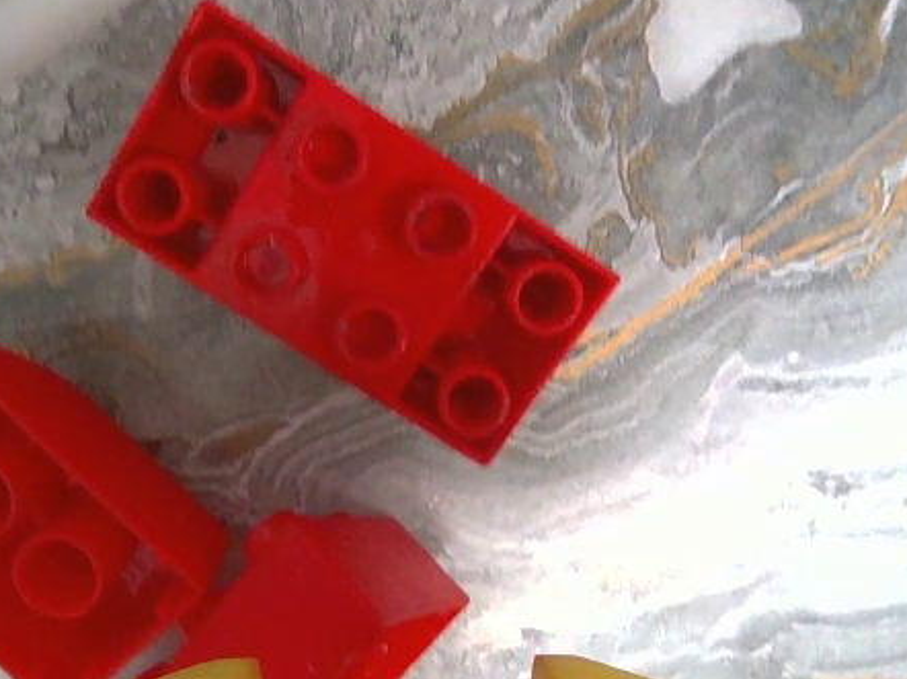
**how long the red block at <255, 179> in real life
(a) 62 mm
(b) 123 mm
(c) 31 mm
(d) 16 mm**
(a) 62 mm

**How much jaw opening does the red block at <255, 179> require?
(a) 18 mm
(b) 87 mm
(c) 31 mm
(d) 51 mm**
(c) 31 mm

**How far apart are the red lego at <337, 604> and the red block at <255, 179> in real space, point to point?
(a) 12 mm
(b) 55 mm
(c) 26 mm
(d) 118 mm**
(b) 55 mm

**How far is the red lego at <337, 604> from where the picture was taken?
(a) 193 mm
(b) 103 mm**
(b) 103 mm

